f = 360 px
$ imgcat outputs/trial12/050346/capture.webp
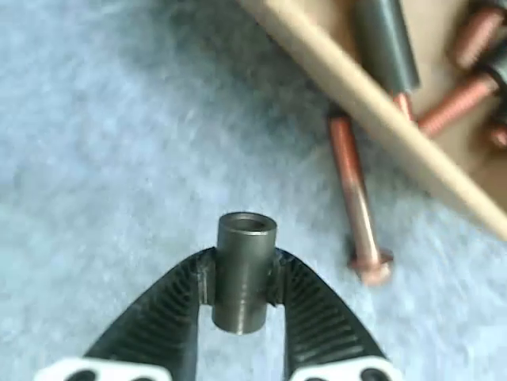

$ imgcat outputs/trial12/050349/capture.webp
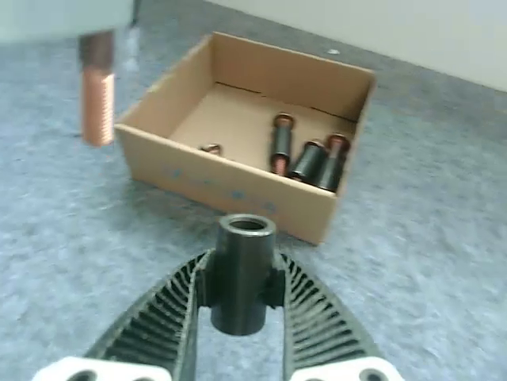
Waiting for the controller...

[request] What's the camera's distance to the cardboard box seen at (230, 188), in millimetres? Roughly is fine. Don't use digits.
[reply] Two hundred thirty-six millimetres
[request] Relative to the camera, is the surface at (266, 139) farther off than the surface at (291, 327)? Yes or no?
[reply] Yes
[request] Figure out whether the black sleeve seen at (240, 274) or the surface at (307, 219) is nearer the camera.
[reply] The black sleeve seen at (240, 274)
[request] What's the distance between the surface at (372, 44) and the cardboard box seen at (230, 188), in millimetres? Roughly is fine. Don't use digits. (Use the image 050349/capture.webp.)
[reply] Three hundred three millimetres
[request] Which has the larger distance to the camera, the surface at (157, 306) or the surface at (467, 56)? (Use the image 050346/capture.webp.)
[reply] The surface at (467, 56)
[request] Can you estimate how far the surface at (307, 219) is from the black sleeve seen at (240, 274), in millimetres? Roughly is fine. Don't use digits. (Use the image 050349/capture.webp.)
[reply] One hundred twenty-seven millimetres
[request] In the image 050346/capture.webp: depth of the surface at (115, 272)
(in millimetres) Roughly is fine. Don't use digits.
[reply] One hundred sixty-six millimetres
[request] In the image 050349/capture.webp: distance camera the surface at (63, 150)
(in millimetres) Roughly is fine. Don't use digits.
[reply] Two hundred ninety-two millimetres
